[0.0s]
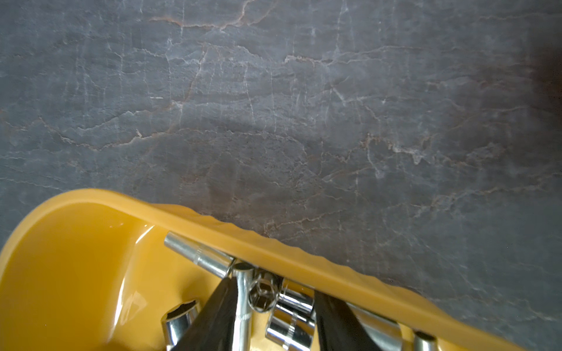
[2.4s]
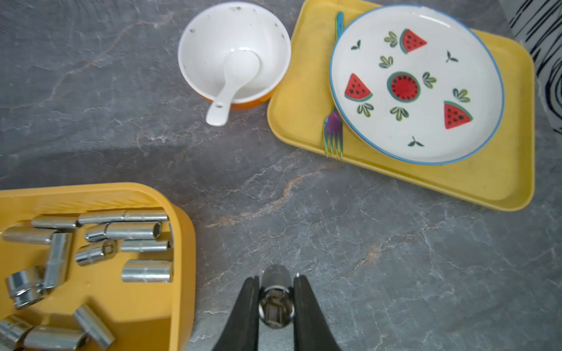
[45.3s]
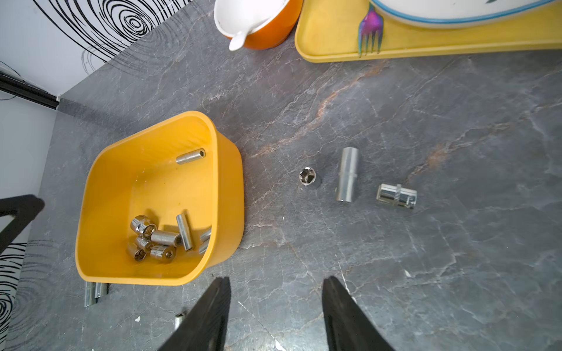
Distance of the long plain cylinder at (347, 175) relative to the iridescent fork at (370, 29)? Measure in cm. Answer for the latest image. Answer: They're about 14.8cm apart.
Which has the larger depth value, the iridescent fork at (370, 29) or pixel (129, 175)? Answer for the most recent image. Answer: Pixel (129, 175) sits farther back.
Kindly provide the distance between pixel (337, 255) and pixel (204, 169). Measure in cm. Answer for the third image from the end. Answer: It comes to 11.0cm.
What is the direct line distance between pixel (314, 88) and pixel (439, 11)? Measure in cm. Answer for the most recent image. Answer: Roughly 12.0cm in a straight line.
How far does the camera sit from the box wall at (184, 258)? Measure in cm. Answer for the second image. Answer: Roughly 15.8cm from the viewpoint.
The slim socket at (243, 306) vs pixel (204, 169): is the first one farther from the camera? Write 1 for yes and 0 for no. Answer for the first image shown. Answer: 0
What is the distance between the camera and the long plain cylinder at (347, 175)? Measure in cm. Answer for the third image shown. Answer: Looks like 18.0cm.
